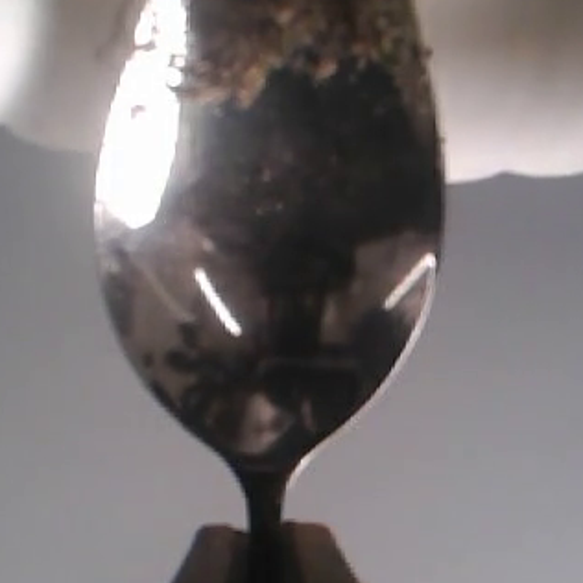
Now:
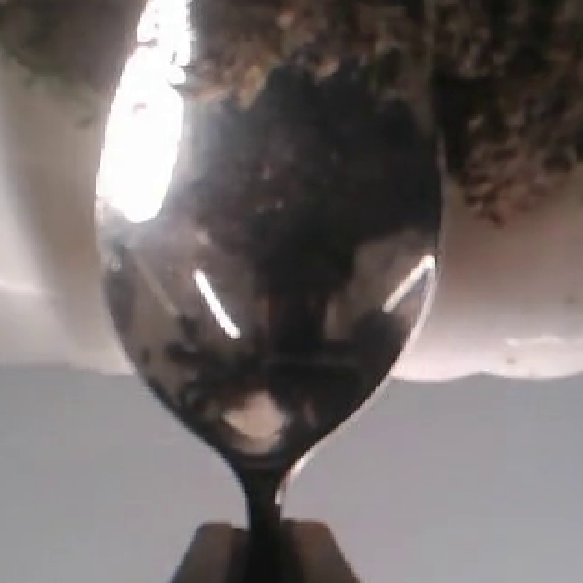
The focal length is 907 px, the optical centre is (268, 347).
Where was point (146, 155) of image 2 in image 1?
moved
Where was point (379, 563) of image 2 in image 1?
[418, 494]
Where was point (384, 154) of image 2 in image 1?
moved
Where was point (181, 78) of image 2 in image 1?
moved
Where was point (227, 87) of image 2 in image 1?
moved
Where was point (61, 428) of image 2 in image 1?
[101, 362]
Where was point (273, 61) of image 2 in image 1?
moved
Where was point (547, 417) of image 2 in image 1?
out of view
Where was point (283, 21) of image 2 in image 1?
moved
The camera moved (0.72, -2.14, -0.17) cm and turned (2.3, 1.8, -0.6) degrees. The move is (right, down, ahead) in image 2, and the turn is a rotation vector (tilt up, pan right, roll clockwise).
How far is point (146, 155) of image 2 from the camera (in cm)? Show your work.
In image 1: it moved, so can't triangulate
Depth ≈ 10.5 cm
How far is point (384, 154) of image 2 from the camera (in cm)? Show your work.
In image 1: it moved, so can't triangulate
Depth ≈ 10.7 cm
